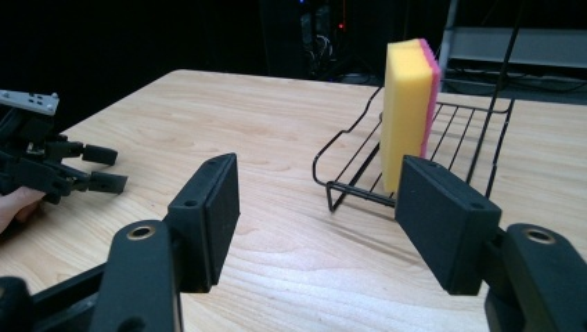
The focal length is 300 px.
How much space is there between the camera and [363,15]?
184.3 cm

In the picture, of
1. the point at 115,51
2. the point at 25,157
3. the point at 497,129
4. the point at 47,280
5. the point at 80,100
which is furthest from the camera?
the point at 115,51

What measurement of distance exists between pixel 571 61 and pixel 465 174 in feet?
4.724

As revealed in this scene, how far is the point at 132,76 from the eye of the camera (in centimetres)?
127.5

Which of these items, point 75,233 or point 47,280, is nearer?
point 47,280

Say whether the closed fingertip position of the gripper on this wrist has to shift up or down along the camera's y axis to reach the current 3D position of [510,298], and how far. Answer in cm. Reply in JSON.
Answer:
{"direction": "down", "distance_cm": 2.2}

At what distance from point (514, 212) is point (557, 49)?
144.3 cm

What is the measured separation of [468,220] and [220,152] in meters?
0.381

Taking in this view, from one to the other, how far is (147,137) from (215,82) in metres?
0.204

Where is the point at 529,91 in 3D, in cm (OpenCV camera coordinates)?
(127.5, -39.8, 160.8)

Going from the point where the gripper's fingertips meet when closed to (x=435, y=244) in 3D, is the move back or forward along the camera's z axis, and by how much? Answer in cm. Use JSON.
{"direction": "back", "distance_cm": 3.3}

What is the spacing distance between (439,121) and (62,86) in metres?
1.209

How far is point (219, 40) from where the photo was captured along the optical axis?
1.568 m

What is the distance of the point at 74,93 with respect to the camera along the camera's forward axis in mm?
1080

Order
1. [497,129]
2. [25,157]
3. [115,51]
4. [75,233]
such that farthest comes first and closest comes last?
[115,51], [497,129], [75,233], [25,157]

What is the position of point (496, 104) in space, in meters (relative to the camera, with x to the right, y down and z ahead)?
(0.279, -0.084, 0.409)

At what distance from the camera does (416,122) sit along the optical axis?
0.714ft

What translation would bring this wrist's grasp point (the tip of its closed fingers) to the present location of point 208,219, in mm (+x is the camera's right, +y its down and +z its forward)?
(-29, 6, -42)

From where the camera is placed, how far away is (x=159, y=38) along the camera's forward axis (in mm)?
1355

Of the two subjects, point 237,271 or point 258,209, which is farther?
point 258,209

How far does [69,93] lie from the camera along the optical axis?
3.503ft

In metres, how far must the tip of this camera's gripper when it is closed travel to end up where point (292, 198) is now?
0.218

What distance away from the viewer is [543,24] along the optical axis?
1277 millimetres

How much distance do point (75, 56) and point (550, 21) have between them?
6.219ft

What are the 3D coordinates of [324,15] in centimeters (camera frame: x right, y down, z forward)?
(19.0, -90.2, 180.3)

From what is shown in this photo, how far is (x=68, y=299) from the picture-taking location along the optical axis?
0.060 meters

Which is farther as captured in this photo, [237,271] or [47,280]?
[47,280]
